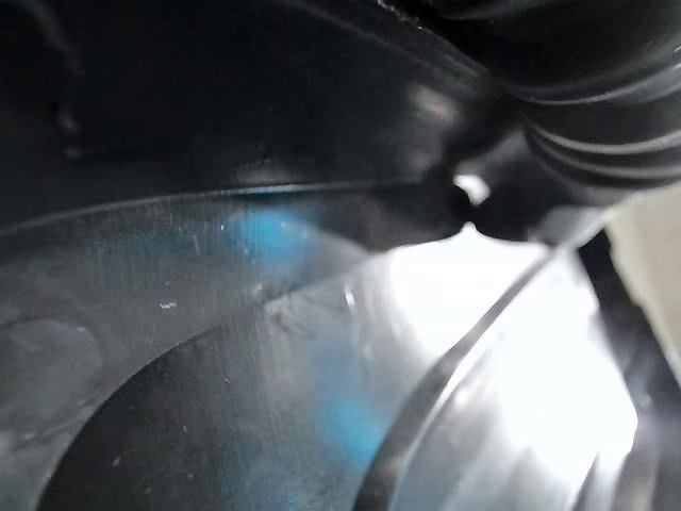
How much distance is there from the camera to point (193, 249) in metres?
0.08

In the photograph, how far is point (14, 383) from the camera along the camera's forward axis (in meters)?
0.06

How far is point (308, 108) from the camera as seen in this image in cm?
6.6

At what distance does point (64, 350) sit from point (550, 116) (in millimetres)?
104

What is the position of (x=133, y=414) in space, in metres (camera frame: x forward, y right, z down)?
(0.069, -0.047, 0.032)

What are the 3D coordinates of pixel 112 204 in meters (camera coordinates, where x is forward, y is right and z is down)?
(0.066, -0.050, -0.012)

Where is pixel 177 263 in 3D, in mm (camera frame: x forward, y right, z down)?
(74, -40, 0)

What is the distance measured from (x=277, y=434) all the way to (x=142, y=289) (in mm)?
47

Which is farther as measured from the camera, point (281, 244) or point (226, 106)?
point (281, 244)

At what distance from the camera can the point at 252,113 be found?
6.3 centimetres

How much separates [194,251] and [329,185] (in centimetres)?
3.9

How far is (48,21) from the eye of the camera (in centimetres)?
4.2

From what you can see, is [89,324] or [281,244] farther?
[281,244]

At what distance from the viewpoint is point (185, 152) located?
0.07 m

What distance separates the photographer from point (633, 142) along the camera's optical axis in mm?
57

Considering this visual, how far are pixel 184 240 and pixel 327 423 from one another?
0.06 meters

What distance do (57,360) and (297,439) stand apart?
0.05m

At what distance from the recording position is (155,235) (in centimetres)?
7.2

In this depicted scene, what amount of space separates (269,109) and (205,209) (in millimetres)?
29

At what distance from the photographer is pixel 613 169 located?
6.5cm
